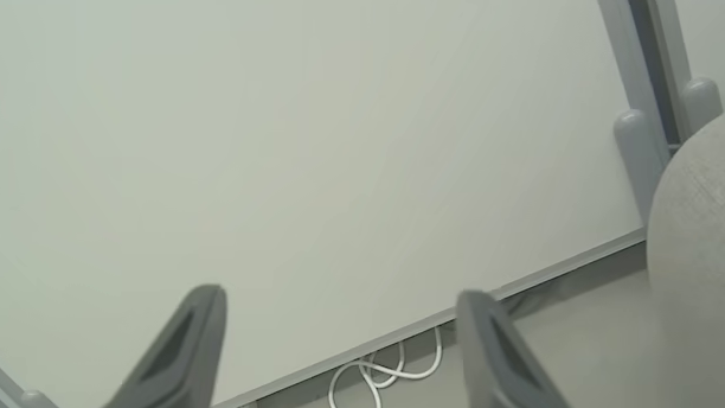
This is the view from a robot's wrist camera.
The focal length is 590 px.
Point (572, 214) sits 76.6 cm from the camera.
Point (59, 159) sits 72.5 cm from the camera.
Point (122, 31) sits 66.5 cm from the camera.
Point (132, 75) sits 68.5 cm from the camera.
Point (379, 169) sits 73.6 cm from the camera.
